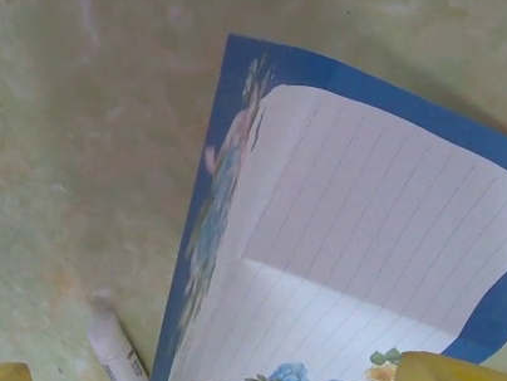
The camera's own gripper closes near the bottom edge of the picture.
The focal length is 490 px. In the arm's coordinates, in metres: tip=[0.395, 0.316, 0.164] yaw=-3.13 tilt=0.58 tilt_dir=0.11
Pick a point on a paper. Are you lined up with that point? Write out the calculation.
Paper: pixel (369, 225)
Where the gripper would land: (404, 132)
Gap right in the picture ~ -0.009 m
Gap up in the picture ~ -0.047 m
Picture right, in the arm's axes = (cos(yaw), sin(yaw)) = (cos(-3.13), sin(-3.13)) = (-1.000, -0.012)
Picture up, in the arm's axes = (-sin(yaw), cos(yaw)) = (0.012, -1.000)
Move = gap right * picture right + gap up * picture up = -0.009 * (-1.000, -0.012) + (-0.047) * (0.012, -1.000) = (0.008, 0.047) m
New position = tip + move = (0.395, 0.316) + (0.008, 0.047) = (0.403, 0.363) m
Length of the move = sqrt(0.008**2 + 0.047**2) = 0.048 m
Lined up (within 0.02 m)? 0.048 >= 0.02, so no
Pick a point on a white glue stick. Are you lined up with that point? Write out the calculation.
White glue stick: pixel (116, 353)
Where the gripper would land: (404, 132)
Gap right in the picture ~ -0.166 m
Gap up in the picture ~ -0.196 m
Picture right, in the arm's axes = (cos(yaw), sin(yaw)) = (cos(-3.13), sin(-3.13)) = (-1.000, -0.012)
Picture up, in the arm's axes = (-sin(yaw), cos(yaw)) = (0.012, -1.000)
Move = gap right * picture right + gap up * picture up = -0.166 * (-1.000, -0.012) + (-0.196) * (0.012, -1.000) = (0.164, 0.198) m
New position = tip + move = (0.395, 0.316) + (0.164, 0.198) = (0.559, 0.514) m
Length of the move = sqrt(0.164**2 + 0.198**2) = 0.257 m
Lined up (within 0.02 m)? 0.257 >= 0.02, so no
